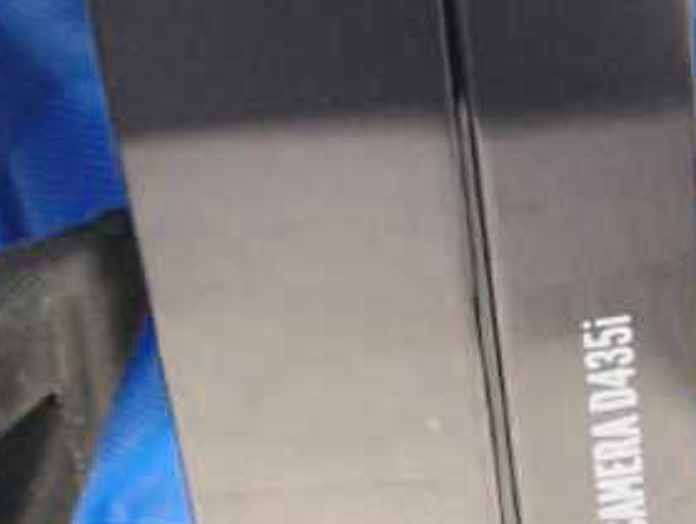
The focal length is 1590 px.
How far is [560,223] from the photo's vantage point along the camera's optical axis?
14.3 centimetres

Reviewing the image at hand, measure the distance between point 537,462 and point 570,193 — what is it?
0.029m

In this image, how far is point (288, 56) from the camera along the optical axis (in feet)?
0.444

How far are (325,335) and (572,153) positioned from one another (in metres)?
0.028

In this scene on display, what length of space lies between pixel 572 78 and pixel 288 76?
2.5 cm

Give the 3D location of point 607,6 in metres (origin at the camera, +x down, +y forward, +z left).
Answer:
(-0.022, 0.134, -0.022)

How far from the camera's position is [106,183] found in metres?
0.232

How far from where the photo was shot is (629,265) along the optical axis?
5.72 inches

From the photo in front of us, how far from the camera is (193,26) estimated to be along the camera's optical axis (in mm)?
134

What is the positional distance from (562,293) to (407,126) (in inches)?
0.87

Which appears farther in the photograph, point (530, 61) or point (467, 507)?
point (467, 507)

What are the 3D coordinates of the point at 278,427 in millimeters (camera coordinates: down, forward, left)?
(16, 152, 7)

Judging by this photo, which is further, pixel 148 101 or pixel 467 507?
pixel 467 507

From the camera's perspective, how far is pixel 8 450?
143 mm

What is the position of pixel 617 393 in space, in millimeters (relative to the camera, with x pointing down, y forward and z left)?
(12, 152, -26)

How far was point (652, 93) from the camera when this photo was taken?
0.137m

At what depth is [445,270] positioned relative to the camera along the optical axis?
14.5 cm

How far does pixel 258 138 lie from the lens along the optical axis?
0.455 ft

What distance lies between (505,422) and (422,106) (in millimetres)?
34

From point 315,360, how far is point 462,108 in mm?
28

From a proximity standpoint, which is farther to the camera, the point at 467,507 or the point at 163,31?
the point at 467,507
